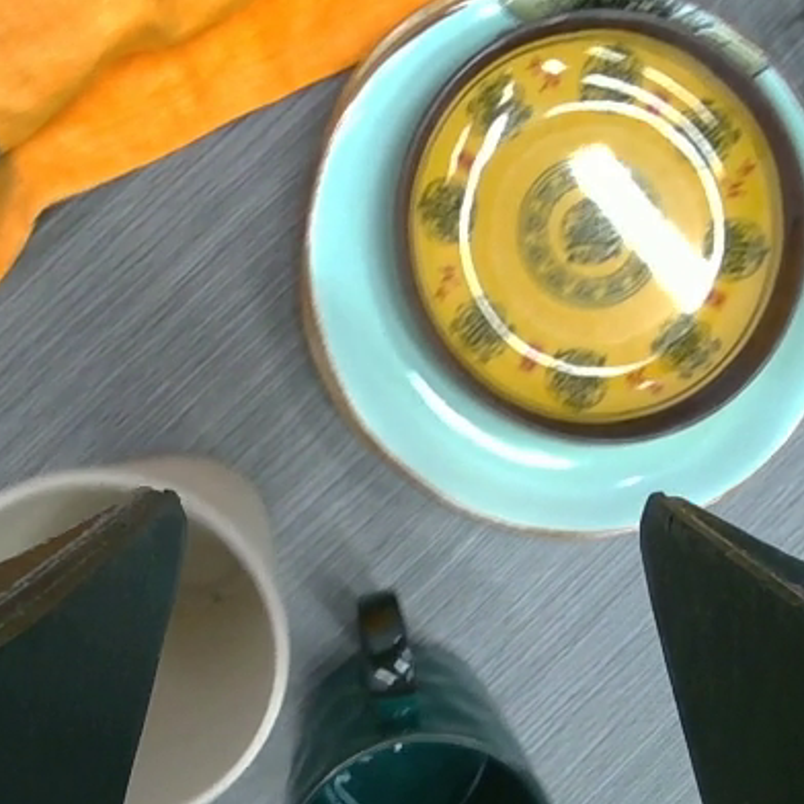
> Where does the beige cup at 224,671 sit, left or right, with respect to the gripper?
Hmm, left.
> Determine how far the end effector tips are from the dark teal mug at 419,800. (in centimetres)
I'd put it at 22.2 cm.
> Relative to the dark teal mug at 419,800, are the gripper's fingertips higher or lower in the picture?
The gripper's fingertips are higher in the picture.
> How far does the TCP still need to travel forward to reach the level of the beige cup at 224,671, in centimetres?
Estimated 1.5 cm.
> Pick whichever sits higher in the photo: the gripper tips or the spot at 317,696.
The gripper tips are higher in the photo.
